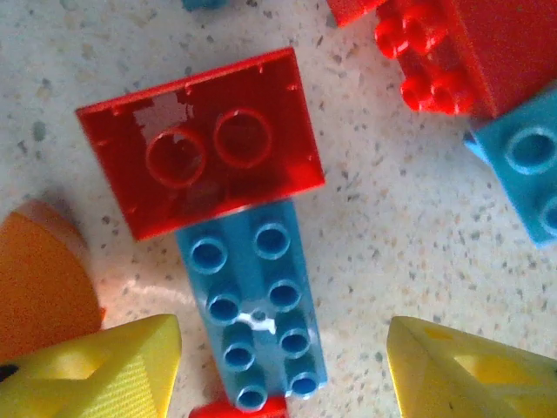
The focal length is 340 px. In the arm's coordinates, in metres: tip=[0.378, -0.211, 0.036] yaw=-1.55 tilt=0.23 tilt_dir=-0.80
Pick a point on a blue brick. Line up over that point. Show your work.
Blue brick: at (244, 260)
Spot straight below the gripper: (282, 332)
Error right in the picture ≈ -0.010 m
Error up in the picture ≈ 0.021 m
Picture right, in the arm's axes = (cos(yaw), sin(yaw)) = (cos(-1.55), sin(-1.55)) = (0.021, -1.000)
Picture up, in the arm's axes = (-sin(yaw), cos(yaw)) = (1.000, 0.021)
Move = error right * picture right + error up * picture up = -0.010 * (0.021, -1.000) + 0.021 * (1.000, 0.021) = (0.021, 0.010) m
Target = tip + move = (0.378, -0.211) + (0.021, 0.010) = (0.399, -0.201) m
Distance to move = sqrt(0.021^2 + 0.010^2) = 0.023 m
Lined up before moving (within 0.02 m)? 0.023 >= 0.02, so no
